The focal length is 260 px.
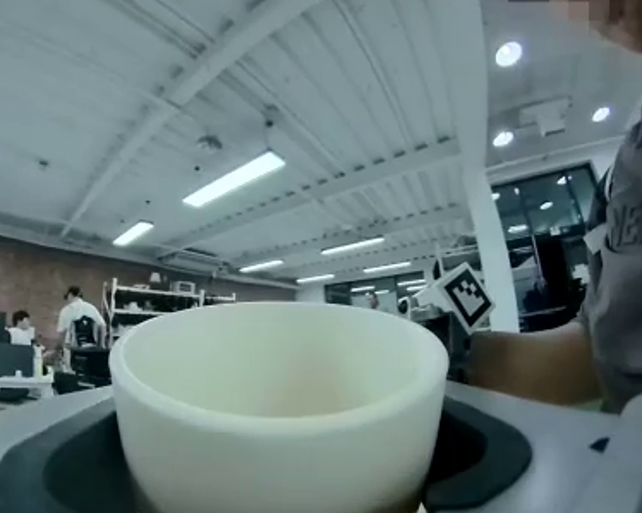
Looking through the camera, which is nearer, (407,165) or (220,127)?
(220,127)

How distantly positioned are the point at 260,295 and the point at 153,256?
7.913 ft

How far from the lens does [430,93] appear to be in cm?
193.2

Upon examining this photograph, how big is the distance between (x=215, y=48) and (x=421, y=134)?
205.3cm

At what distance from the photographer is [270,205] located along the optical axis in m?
3.582

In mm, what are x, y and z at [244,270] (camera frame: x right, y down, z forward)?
(-1493, 276, 4947)

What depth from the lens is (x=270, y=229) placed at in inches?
170.69

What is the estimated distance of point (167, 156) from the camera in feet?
7.400

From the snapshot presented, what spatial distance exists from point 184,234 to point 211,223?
735 mm

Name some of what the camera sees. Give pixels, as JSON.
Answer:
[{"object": "cup wall", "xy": [278, 448]}]

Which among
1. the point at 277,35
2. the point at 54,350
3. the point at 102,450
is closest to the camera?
the point at 102,450

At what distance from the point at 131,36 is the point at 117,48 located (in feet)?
0.473

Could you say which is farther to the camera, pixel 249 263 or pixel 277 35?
pixel 249 263

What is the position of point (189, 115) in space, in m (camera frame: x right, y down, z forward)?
(-0.918, -1.041, 1.584)

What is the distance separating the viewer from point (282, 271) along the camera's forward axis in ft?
17.347

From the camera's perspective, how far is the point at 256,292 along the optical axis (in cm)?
549.3

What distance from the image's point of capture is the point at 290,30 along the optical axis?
1.294 m

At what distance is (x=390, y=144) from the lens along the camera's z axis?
2595 mm
